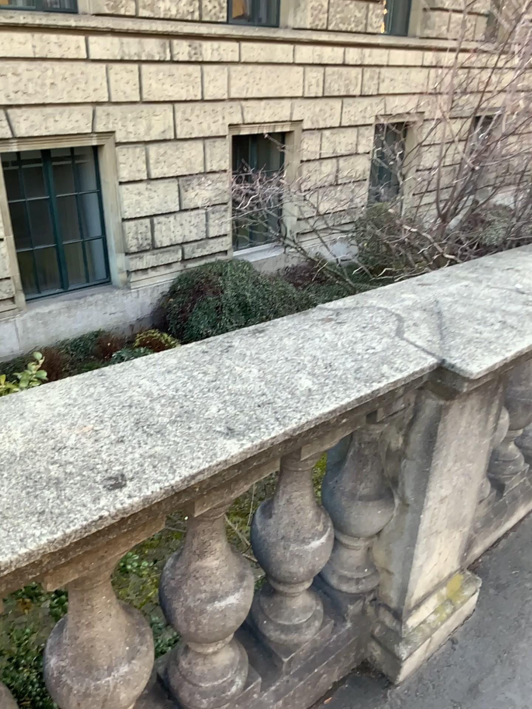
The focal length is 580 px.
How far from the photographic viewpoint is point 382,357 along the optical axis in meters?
1.13

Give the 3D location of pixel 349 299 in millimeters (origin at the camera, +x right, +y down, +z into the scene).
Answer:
(204, -115, 1412)

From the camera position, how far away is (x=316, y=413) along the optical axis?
0.96 meters

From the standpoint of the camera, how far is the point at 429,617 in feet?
5.73

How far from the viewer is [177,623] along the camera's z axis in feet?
4.03

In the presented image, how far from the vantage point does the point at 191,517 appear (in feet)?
3.76

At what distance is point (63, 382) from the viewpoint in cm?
99

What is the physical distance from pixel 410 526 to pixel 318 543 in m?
0.32

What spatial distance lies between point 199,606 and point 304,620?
1.41ft

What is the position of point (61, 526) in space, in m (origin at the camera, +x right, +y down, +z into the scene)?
(-0.24, 0.21, 0.68)

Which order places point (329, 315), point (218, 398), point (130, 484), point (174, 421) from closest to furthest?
point (130, 484) → point (174, 421) → point (218, 398) → point (329, 315)

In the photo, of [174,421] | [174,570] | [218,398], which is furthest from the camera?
[174,570]

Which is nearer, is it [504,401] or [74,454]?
[74,454]

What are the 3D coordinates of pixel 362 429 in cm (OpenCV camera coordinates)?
(24, 20, 144)

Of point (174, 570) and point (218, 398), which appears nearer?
point (218, 398)

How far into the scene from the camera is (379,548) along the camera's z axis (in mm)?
1614

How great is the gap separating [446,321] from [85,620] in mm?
946

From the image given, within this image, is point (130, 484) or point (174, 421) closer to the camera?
point (130, 484)

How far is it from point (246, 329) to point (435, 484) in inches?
25.9

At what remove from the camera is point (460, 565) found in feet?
6.42

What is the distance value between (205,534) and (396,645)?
33.4 inches

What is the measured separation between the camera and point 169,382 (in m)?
0.96

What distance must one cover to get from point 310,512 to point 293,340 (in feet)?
1.42
